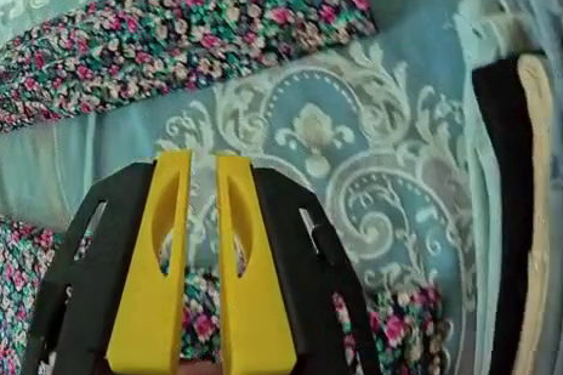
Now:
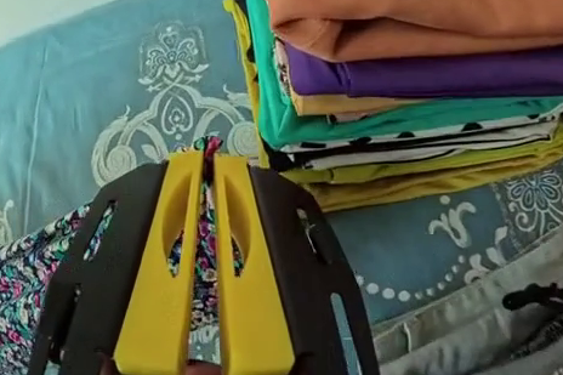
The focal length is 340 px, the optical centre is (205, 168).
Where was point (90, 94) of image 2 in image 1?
out of view
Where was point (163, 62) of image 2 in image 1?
out of view
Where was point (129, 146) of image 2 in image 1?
out of view
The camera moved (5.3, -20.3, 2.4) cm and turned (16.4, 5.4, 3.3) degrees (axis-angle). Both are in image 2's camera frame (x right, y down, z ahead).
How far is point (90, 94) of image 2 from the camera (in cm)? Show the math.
Match in image 1: out of view, so can't triangulate
Depth ≈ 46.4 cm
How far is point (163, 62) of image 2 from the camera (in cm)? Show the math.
Match in image 1: out of view, so can't triangulate
Depth ≈ 45.0 cm
